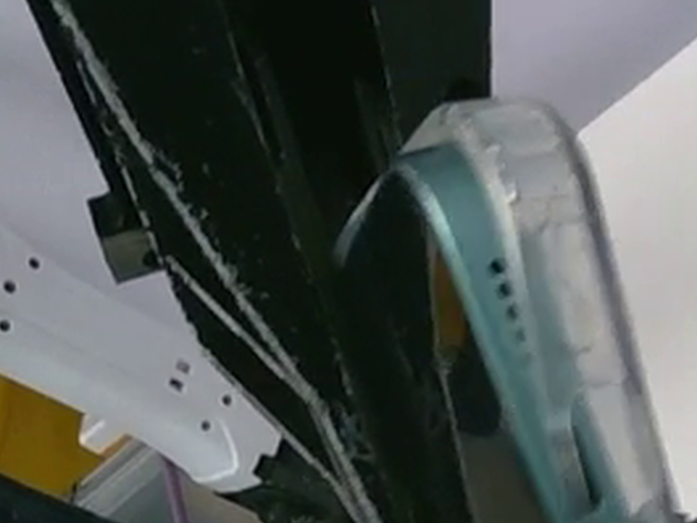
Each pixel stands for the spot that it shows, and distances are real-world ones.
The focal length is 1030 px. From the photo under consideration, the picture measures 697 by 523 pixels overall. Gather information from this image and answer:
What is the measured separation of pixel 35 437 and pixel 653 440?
264.2cm

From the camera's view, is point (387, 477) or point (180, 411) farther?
point (180, 411)

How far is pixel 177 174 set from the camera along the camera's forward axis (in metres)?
0.163

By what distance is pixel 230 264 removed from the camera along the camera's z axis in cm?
16.5

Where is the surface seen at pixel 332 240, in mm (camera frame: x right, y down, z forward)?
(-2, -3, 171)

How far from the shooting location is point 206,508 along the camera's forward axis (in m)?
0.858

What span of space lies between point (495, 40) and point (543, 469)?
68.6 cm

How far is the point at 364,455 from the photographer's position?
16.3 cm

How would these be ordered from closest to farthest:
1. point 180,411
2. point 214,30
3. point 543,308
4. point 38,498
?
1. point 543,308
2. point 214,30
3. point 180,411
4. point 38,498

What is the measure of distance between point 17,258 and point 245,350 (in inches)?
13.91

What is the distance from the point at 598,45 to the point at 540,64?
0.143ft

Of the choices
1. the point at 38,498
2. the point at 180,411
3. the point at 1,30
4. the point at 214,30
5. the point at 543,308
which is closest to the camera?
the point at 543,308

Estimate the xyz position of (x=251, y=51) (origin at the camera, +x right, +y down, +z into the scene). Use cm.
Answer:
(-1.4, -3.1, 16.4)

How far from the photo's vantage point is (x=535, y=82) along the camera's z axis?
76.8 cm

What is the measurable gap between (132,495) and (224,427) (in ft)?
1.429

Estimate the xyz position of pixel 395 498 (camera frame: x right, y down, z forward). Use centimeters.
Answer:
(0.7, 3.8, 16.1)

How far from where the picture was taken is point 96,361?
540 mm

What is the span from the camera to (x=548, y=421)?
0.092 meters

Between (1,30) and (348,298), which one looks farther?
(1,30)

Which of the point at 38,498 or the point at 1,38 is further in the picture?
the point at 38,498

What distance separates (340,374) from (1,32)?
2.201 ft

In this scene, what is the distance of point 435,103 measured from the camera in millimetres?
169

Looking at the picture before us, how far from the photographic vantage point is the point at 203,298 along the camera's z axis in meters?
0.203
